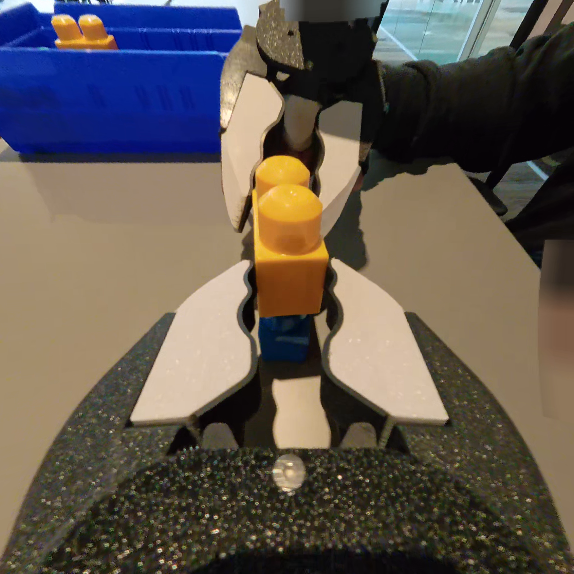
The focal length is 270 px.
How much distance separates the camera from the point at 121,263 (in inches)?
9.42

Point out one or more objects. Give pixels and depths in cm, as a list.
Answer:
- grey table (90,261): 24.1 cm
- orange two-stud block (289,279): 12.2 cm
- blue bin (108,96): 28.9 cm
- blue block (284,345): 16.9 cm

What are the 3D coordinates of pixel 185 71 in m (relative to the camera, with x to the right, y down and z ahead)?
(-0.099, -0.212, 0.271)

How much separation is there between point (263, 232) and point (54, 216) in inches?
10.81

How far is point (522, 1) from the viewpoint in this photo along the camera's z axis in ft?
10.343

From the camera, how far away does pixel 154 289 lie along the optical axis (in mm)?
224

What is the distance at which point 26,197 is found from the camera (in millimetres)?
292

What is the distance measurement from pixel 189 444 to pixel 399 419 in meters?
0.049

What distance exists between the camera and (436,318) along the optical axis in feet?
0.686

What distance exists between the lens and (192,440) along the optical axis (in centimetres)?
6.4

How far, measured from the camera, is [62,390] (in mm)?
176

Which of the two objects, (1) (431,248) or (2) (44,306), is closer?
(2) (44,306)

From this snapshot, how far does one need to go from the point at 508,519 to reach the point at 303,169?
0.133m

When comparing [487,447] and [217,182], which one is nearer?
[487,447]

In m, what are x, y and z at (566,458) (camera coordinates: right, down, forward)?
(0.162, 0.099, 0.154)

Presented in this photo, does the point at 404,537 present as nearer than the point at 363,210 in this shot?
Yes

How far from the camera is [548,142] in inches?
12.30

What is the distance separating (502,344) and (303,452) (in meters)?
0.211
